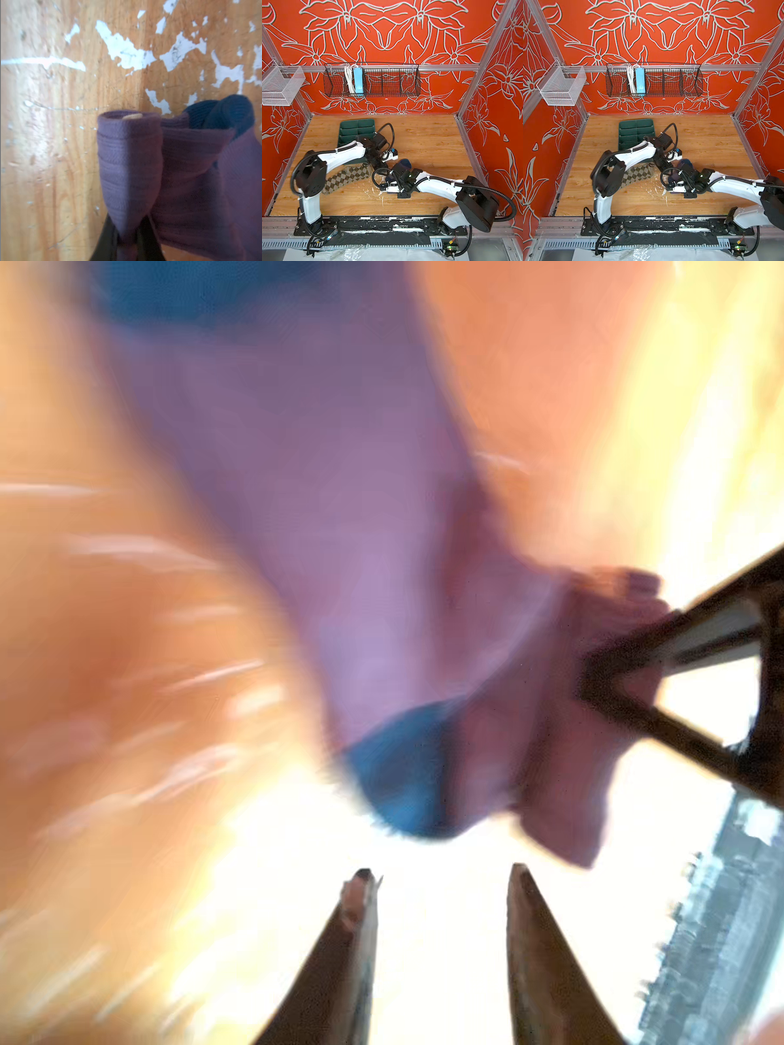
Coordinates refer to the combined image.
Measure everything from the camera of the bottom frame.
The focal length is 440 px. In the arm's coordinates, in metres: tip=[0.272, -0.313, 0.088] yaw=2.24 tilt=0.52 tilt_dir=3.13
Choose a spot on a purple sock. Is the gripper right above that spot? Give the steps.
Purple sock: at (341, 533)
Where the gripper would land: (367, 781)
Offset right in the image ≈ -0.009 m
Offset up in the image ≈ 0.079 m
Image right, in the arm's axes = (cos(yaw), sin(yaw)) = (cos(2.24), sin(2.24)) = (-0.620, 0.784)
Image up, in the arm's axes = (-sin(yaw), cos(yaw)) = (-0.784, -0.620)
Move = offset right × image right + offset up × image up = -0.009 × (-0.620, 0.784) + 0.079 × (-0.784, -0.620) = (-0.056, -0.056) m
New position = tip + move = (0.272, -0.313) + (-0.056, -0.056) = (0.216, -0.369) m
Distance to move = √((-0.056)² + (-0.056)²) = 0.079 m
Lined up (within 0.02 m)? 0.079 ≥ 0.02, so no
